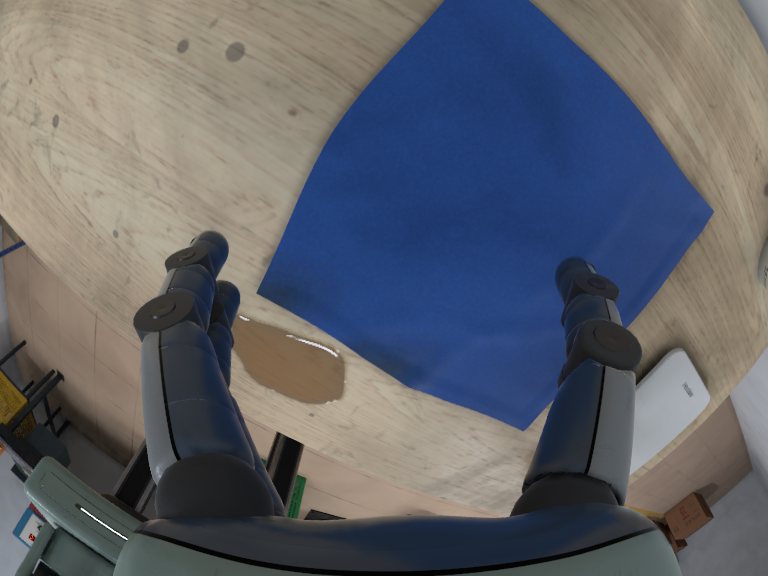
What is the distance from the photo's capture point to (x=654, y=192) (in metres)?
0.181

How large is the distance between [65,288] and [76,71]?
1.838 m

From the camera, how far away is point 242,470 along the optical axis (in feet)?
0.135

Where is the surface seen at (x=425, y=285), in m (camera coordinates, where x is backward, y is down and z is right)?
(-0.219, -0.002, 0.027)

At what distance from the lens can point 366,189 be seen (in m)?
0.194

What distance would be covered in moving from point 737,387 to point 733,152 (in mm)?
2168

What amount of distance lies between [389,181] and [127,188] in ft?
0.658

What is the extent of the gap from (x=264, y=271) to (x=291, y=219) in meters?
0.046

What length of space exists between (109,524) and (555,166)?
2.235 feet

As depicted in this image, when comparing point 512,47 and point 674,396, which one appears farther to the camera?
point 674,396

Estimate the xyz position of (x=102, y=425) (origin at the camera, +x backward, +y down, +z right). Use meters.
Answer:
(-1.737, 1.034, -2.117)

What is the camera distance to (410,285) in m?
0.219

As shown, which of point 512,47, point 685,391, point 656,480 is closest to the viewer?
point 512,47

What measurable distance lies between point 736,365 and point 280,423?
565 millimetres

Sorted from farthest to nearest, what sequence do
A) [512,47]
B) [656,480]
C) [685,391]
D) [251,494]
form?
1. [656,480]
2. [685,391]
3. [512,47]
4. [251,494]

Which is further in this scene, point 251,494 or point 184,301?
point 184,301

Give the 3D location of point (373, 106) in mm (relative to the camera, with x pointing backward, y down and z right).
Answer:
(-171, -103, -6)

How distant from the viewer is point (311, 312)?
23.0 cm

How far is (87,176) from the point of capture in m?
0.190

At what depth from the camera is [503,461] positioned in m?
0.308

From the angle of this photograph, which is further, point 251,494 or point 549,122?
point 549,122

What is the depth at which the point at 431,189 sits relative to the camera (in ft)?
0.630

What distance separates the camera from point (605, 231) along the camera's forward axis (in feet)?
0.642
